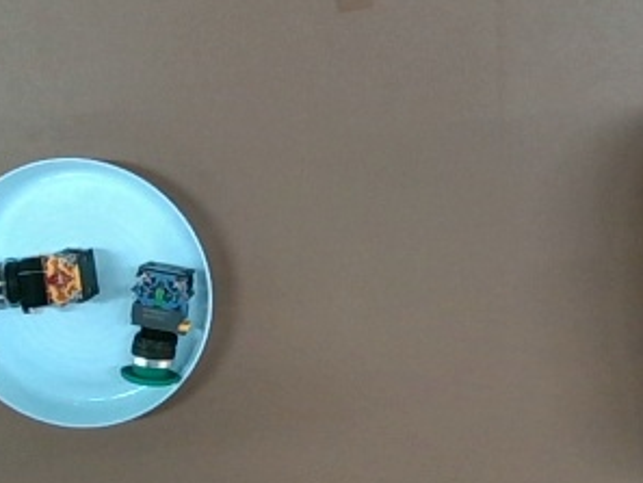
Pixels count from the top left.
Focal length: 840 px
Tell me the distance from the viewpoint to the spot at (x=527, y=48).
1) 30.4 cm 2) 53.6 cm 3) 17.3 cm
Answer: 2
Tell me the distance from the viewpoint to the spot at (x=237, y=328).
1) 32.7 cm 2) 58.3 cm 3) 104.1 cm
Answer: 2
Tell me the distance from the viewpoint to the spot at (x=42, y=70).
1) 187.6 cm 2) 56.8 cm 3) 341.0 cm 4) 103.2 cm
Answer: 2
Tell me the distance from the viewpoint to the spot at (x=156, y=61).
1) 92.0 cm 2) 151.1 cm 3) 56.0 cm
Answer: 3
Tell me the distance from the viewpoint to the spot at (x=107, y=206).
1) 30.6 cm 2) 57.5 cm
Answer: 2
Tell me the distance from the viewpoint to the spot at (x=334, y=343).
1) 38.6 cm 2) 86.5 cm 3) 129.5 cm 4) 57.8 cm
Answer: 4
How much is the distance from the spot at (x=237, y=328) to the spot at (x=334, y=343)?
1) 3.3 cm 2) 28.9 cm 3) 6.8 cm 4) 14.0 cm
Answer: 3
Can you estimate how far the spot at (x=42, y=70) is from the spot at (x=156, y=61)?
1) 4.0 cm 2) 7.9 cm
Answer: 2
